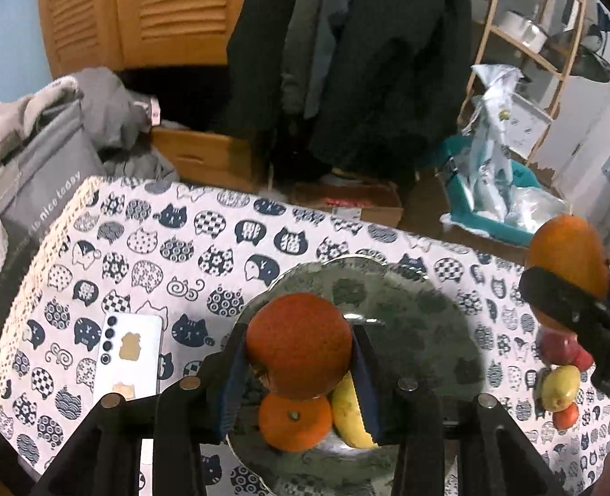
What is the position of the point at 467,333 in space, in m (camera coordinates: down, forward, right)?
(0.085, 0.236, 0.166)

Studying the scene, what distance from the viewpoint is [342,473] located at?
19.8 cm

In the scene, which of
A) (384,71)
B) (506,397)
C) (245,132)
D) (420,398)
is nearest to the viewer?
(420,398)

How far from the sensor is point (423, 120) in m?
0.497

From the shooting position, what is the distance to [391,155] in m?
0.603

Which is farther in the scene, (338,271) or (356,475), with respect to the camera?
(338,271)

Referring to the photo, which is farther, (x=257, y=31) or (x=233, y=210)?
(x=257, y=31)

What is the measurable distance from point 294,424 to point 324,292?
6.07 inches

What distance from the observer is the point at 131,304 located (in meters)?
0.266

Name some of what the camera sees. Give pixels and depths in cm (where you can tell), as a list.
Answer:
- tangerine [295, 424]: 18.3 cm
- dark glass plate [425, 316]
- yellow fruit [351, 420]: 18.5 cm
- cat-print tablecloth [128, 244]: 29.2 cm

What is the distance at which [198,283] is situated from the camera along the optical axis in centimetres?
29.3

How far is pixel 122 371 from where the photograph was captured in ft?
0.705

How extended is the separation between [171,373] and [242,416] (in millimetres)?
85

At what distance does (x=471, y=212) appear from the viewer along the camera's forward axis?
1.459ft

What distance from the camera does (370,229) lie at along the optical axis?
34.6 centimetres

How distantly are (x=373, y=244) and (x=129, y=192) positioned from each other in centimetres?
34.0

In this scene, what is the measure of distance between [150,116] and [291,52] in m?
0.502

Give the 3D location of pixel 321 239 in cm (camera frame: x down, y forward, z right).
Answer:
(-1.0, 33.0, 2.0)
